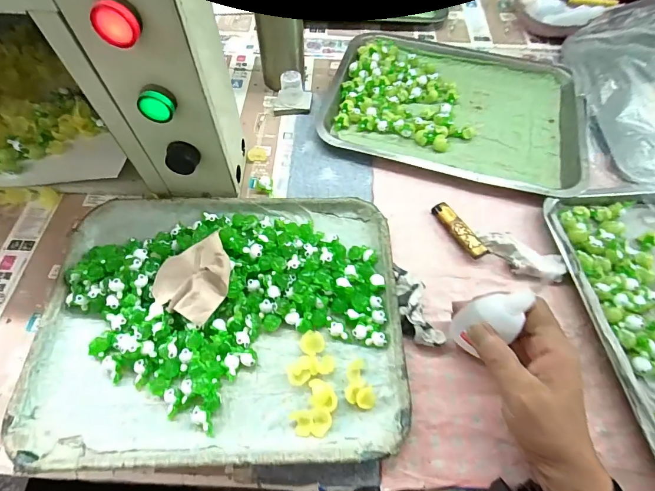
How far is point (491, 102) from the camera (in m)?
0.488
